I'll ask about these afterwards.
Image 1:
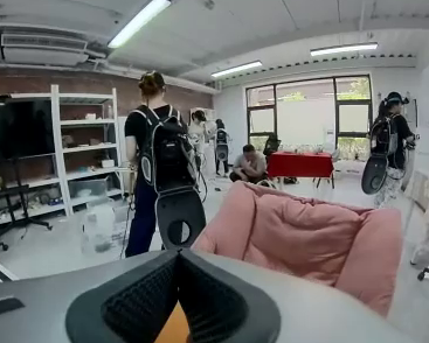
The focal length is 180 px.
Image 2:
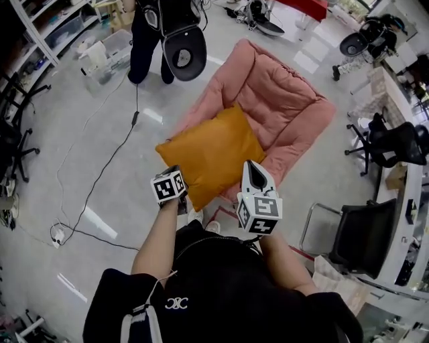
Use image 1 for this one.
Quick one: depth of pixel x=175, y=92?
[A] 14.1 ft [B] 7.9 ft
[A]

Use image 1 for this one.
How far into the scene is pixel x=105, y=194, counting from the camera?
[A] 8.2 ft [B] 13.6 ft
[A]

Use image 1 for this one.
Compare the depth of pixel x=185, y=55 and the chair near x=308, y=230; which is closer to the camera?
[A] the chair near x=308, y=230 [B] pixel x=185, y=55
[A]

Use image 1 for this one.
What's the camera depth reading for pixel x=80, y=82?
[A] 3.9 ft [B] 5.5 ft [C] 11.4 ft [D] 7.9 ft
[D]

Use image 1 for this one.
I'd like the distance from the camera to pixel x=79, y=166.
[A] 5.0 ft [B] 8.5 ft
[B]

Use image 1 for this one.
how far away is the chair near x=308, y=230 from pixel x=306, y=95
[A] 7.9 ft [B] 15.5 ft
[B]

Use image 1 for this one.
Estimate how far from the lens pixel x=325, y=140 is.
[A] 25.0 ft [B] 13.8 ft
[B]

